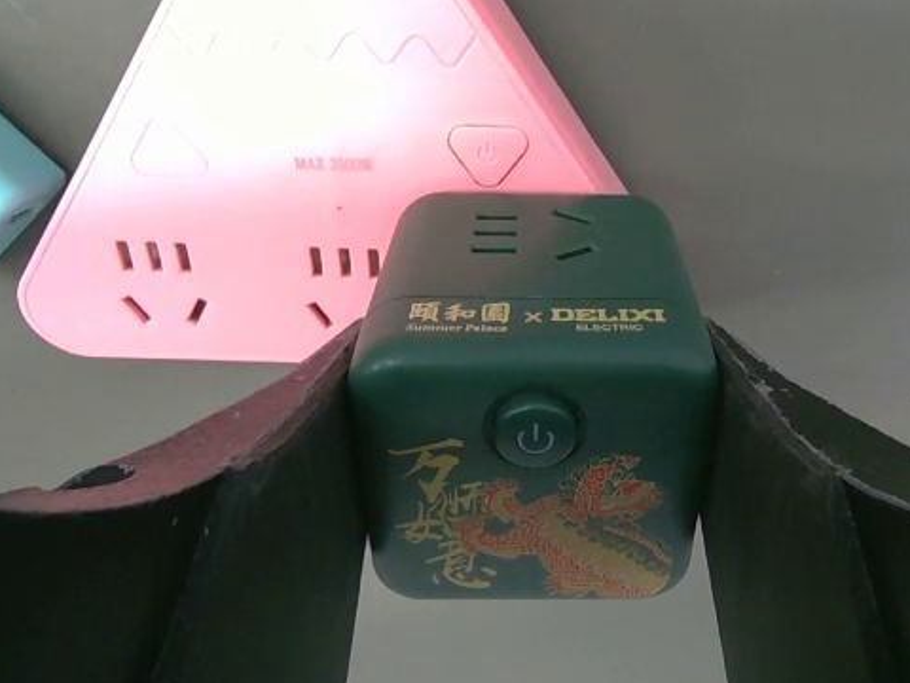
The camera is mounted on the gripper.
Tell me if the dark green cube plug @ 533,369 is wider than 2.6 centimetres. yes
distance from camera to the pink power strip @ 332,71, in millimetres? around 139 millimetres
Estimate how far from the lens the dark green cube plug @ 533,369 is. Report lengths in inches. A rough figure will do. around 4 inches
